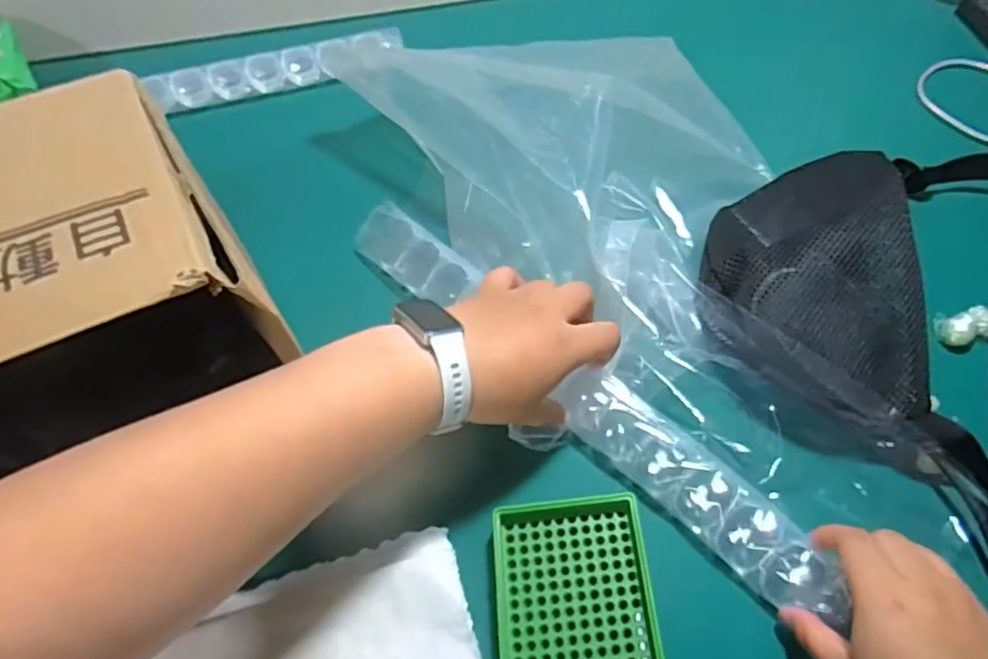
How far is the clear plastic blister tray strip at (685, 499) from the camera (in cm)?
38.4
